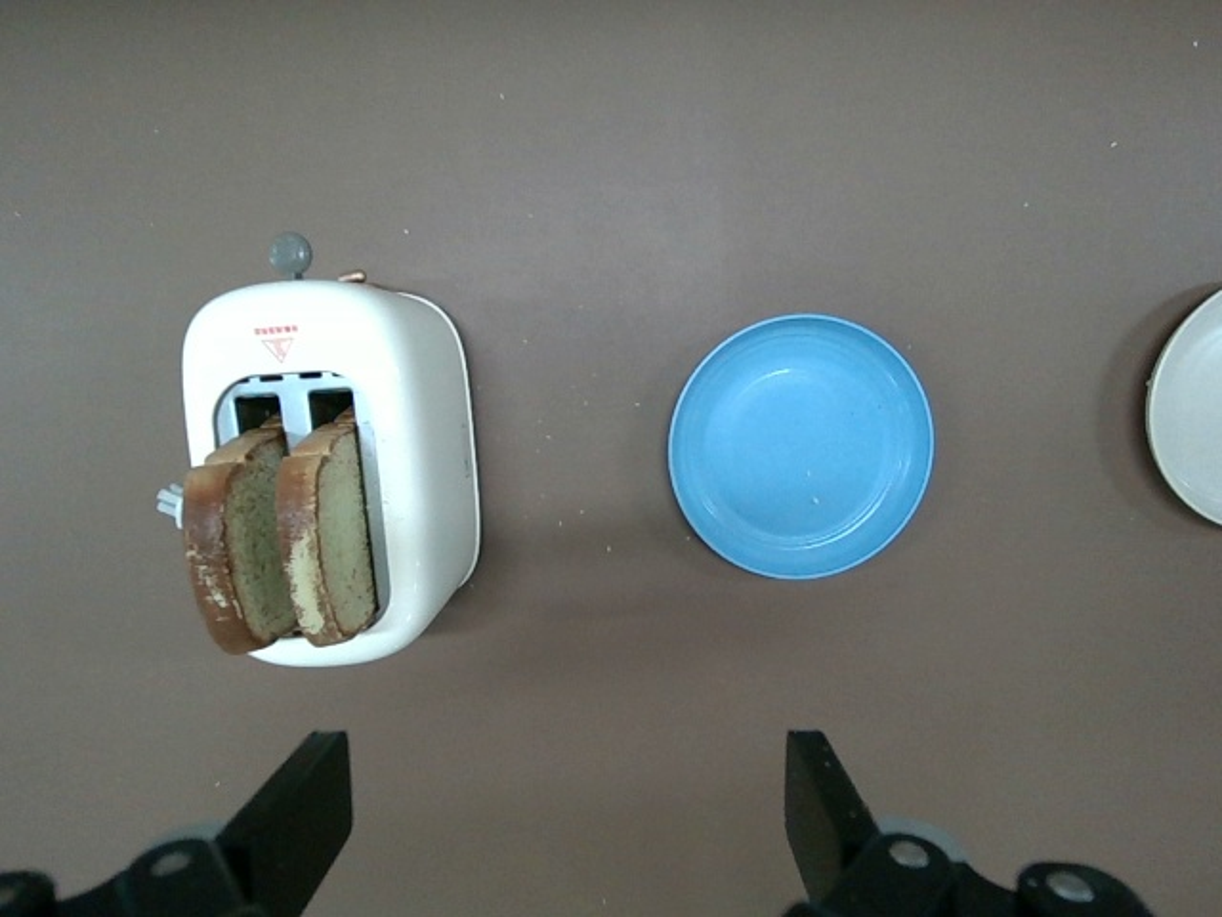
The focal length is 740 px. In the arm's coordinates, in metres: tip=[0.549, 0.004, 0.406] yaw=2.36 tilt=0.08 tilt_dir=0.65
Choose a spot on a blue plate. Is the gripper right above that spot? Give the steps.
Blue plate: at (804, 425)
Going straight down, the gripper lands at: (609, 457)
Gap right in the picture ~ 0.148 m
Gap up in the picture ~ 0.023 m
Picture right, in the arm's axes = (cos(yaw), sin(yaw)) = (cos(2.36), sin(2.36)) = (-0.710, 0.704)
Picture up, in the arm's axes = (-sin(yaw), cos(yaw)) = (-0.704, -0.710)
Move = gap right * picture right + gap up * picture up = 0.148 * (-0.710, 0.704) + 0.023 * (-0.704, -0.710) = (-0.121, 0.088) m
Goal = tip + move = (0.549, 0.004) + (-0.121, 0.088) = (0.428, 0.092) m
Distance to move = sqrt((-0.121)**2 + 0.088**2) = 0.150 m
Lined up (within 0.02 m)? 0.150 >= 0.02, so no
